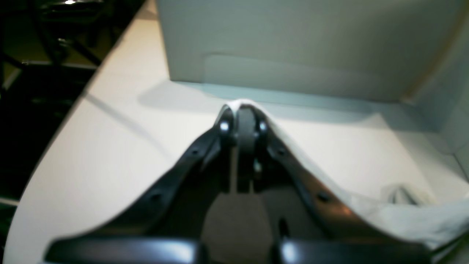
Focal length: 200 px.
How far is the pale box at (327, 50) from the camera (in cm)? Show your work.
True span ≈ 77.7 cm
Edge pixels: (165, 50), (449, 50)
Span in pixels = 449 − 165 = 284 px
Depth = focal length × true span ÷ span in pixels = 200 × 77.7 ÷ 284 = 54.7 cm
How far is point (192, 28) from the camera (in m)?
0.479
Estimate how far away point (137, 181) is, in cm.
38.5
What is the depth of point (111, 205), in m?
0.352
